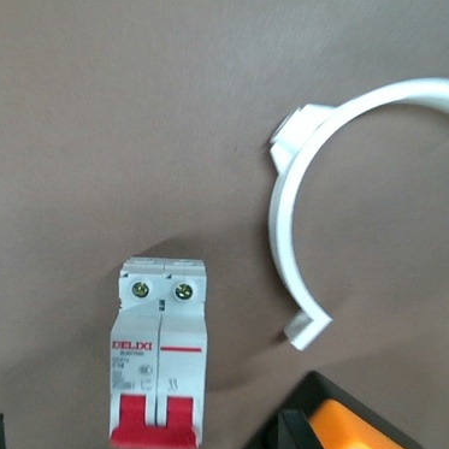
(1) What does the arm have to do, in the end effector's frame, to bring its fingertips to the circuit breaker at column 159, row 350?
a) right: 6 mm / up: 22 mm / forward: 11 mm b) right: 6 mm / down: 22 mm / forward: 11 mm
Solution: a
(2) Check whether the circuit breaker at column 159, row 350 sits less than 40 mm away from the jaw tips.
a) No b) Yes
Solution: b
